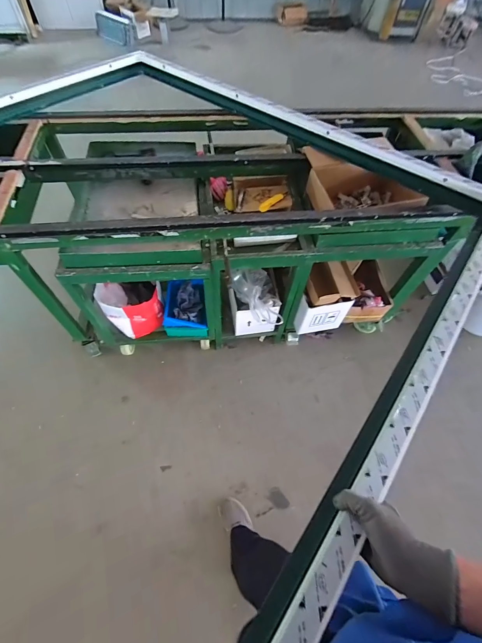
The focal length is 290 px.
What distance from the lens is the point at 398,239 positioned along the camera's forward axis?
1113mm

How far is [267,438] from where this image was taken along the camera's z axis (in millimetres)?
1407

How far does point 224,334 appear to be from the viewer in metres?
1.65

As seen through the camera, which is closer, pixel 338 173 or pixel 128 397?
pixel 338 173

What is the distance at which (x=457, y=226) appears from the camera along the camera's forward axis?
3.553ft

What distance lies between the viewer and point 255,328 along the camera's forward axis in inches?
56.46

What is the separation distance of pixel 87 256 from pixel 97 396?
74.5cm

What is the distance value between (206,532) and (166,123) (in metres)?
1.81

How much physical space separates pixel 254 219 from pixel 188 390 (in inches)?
38.25

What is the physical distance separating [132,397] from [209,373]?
0.41m

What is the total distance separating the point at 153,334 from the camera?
60.08 inches

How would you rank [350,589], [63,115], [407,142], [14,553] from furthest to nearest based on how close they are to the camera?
[407,142]
[63,115]
[14,553]
[350,589]

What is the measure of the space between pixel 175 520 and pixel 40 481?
1.810 ft

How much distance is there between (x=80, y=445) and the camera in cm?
123.4

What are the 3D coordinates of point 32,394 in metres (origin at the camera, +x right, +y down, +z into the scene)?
(-0.890, 0.309, 1.257)

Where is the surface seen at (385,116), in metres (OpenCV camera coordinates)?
(0.718, -1.020, 1.468)

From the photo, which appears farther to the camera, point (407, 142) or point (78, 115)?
point (407, 142)

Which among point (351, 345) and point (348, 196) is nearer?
point (348, 196)

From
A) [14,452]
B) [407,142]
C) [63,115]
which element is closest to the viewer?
[14,452]

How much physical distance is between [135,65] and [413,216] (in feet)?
4.69

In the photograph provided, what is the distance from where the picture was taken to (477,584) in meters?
0.32

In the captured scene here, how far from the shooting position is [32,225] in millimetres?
866

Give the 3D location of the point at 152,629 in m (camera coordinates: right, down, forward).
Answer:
(-0.315, 1.099, 1.054)
